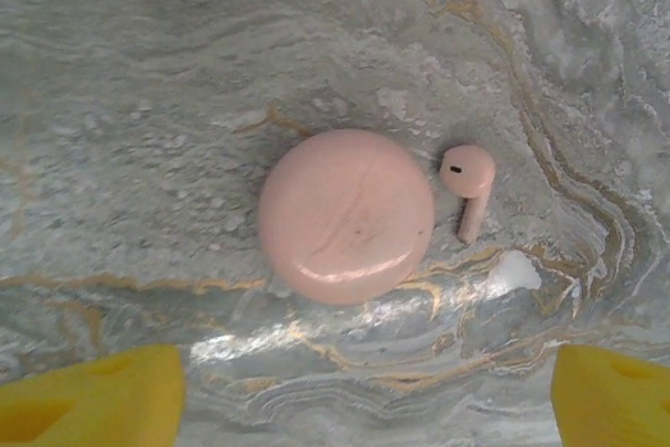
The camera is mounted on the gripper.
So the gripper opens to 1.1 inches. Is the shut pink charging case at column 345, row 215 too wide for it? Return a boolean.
True
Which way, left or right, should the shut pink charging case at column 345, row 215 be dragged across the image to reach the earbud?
Right.
